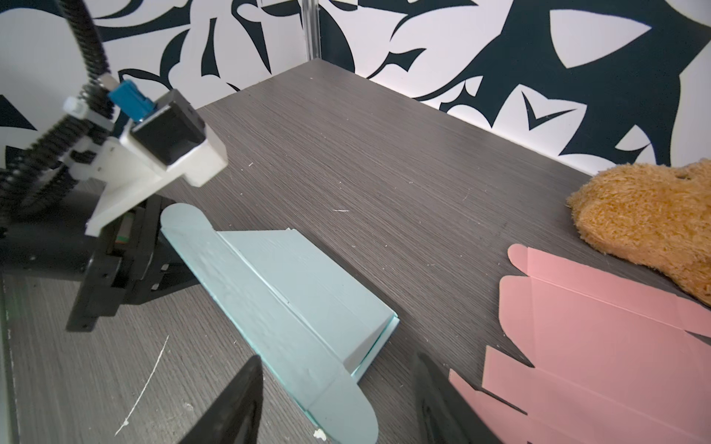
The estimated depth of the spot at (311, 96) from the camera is 575 mm.
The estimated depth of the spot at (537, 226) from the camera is 338 mm.
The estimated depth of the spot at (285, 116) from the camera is 524 mm.
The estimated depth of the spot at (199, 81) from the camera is 591 mm.
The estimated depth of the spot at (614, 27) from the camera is 340 mm.
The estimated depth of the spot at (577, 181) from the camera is 390 mm.
